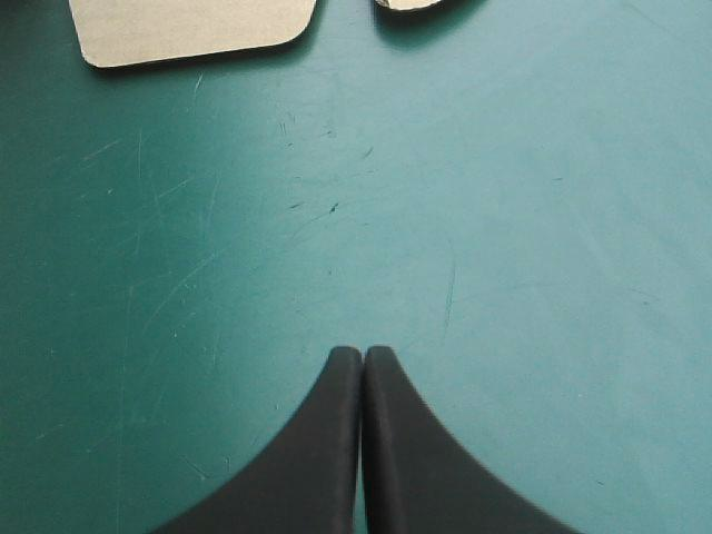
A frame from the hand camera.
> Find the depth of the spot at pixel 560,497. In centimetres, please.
That's 19.8 cm.
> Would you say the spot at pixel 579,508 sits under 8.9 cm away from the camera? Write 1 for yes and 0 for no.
0
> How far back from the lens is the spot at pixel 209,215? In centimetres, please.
Depth: 25.4 cm.
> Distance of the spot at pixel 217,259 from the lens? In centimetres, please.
Roughly 24.5 cm from the viewpoint.
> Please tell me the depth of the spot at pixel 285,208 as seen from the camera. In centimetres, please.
It's about 25.2 cm away.
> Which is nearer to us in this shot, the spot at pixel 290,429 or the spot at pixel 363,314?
The spot at pixel 290,429 is in front.
